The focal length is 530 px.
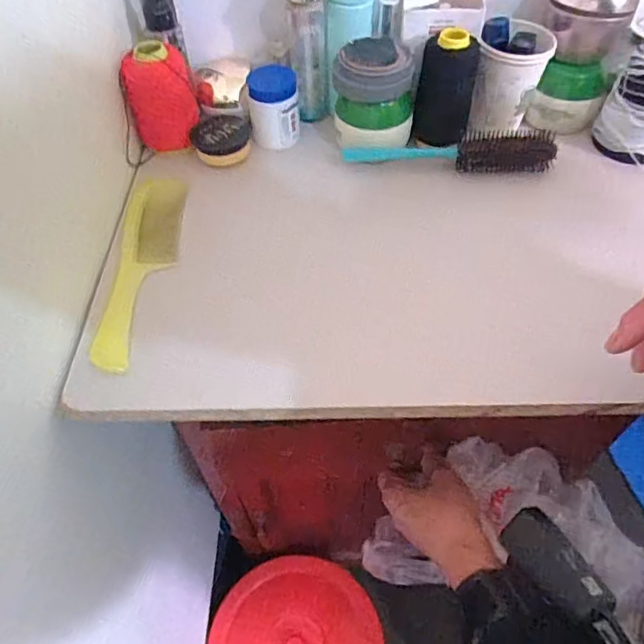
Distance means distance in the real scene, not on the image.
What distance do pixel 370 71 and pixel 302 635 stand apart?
0.72 metres

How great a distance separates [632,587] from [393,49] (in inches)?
19.27

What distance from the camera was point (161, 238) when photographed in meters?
0.47

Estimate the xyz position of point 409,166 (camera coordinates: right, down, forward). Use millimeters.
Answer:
(85, -151, 511)

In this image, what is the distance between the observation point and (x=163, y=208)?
0.49 meters

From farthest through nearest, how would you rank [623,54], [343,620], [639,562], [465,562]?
[343,620] → [623,54] → [639,562] → [465,562]

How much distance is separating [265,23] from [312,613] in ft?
2.52

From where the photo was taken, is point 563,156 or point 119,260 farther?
point 563,156

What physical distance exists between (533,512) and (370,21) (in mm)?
450

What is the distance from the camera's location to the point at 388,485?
1.496 ft

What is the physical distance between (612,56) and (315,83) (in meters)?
0.30

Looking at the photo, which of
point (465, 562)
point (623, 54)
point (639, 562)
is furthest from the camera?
point (623, 54)

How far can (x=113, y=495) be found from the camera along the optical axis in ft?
2.19

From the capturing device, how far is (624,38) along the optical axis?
1.688ft

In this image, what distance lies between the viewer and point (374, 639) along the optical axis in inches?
29.73

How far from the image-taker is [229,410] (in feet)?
1.22

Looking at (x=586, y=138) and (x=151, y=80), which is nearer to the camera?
(x=151, y=80)

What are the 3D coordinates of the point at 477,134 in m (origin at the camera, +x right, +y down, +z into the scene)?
(0.149, -0.180, 0.506)

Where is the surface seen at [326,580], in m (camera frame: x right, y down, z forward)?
(0.007, 0.395, 0.803)

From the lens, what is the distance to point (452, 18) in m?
0.48

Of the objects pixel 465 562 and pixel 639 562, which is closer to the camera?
pixel 465 562

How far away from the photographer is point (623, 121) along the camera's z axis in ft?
1.63

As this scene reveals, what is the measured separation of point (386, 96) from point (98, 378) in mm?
346
